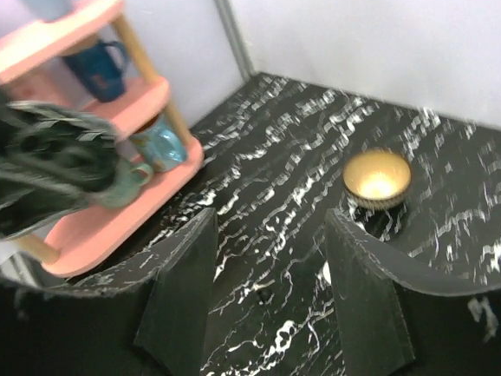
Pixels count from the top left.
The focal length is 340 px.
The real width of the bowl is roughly 10.4 cm.
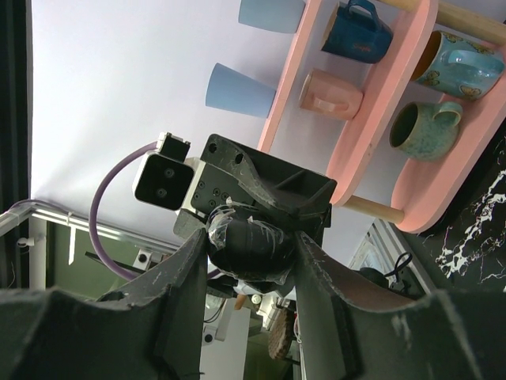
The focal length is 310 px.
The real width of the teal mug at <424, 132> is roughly 11.2 cm.
